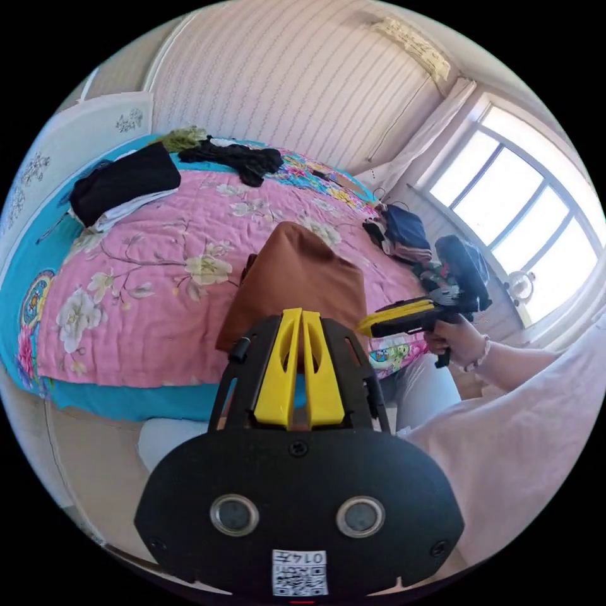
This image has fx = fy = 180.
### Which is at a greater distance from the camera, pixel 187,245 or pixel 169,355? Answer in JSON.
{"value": "pixel 187,245"}

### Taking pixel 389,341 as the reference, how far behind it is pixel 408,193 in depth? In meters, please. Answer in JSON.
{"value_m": 1.30}

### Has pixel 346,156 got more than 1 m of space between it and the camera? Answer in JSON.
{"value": true}

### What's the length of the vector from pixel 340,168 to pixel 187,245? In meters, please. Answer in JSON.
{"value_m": 2.38}

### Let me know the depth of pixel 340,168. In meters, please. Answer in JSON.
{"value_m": 1.87}

